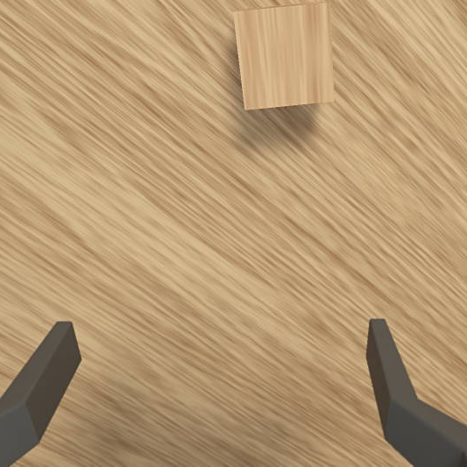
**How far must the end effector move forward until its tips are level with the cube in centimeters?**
7 cm

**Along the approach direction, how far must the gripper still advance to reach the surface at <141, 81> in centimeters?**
9 cm

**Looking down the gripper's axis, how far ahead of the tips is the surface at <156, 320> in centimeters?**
9 cm

